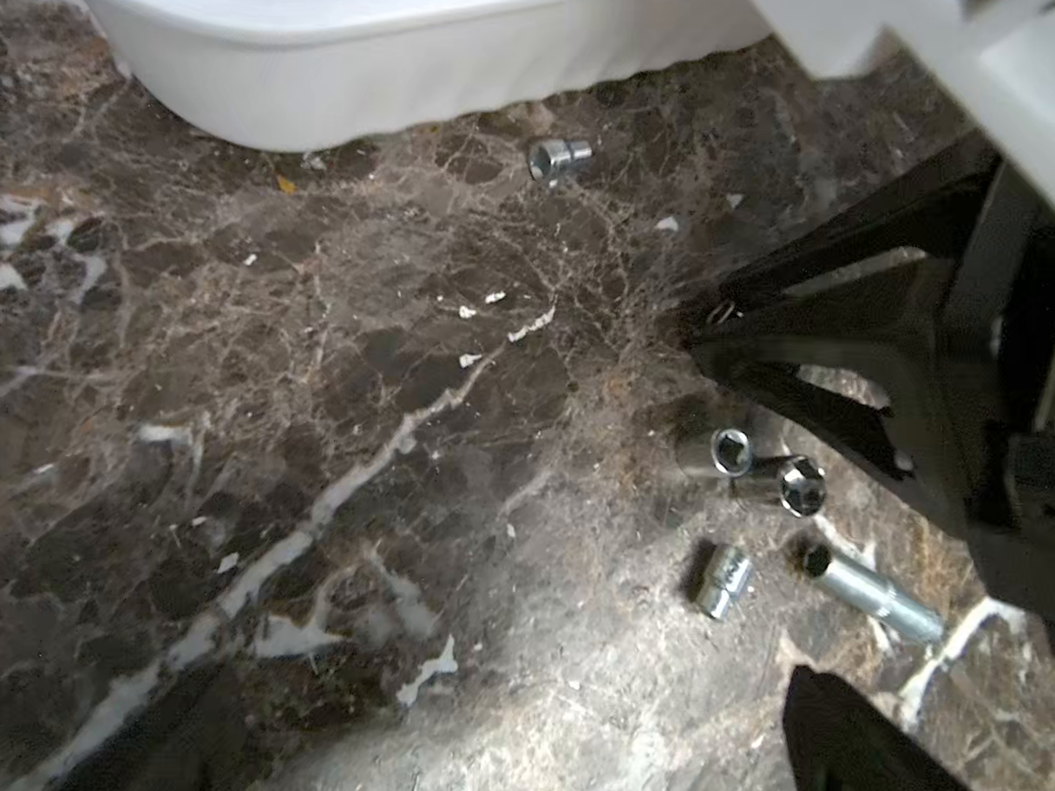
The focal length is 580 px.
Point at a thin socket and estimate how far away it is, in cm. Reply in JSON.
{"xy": [845, 576], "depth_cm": 17.2}
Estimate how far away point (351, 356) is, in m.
0.155
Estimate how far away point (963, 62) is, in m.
0.066
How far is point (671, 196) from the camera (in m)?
0.193
